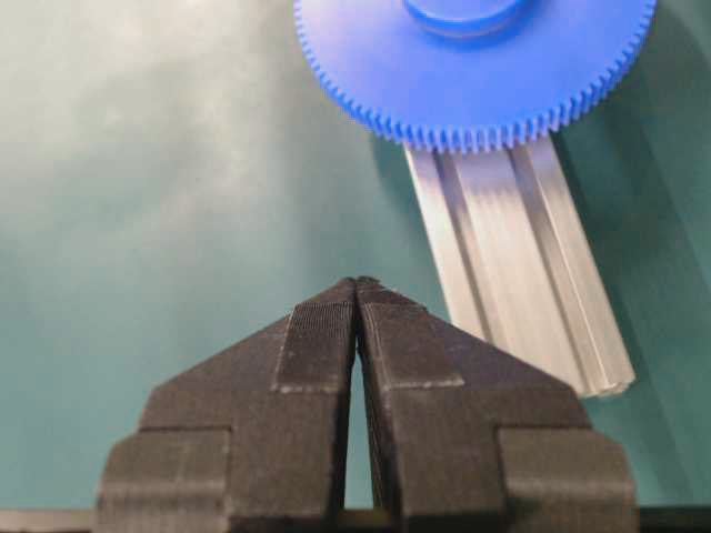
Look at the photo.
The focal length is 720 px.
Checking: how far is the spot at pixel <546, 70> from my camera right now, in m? I'd say 0.268 metres.
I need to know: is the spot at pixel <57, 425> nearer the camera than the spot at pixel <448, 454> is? No.
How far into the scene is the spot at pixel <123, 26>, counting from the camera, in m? Its depth is about 0.403 metres.
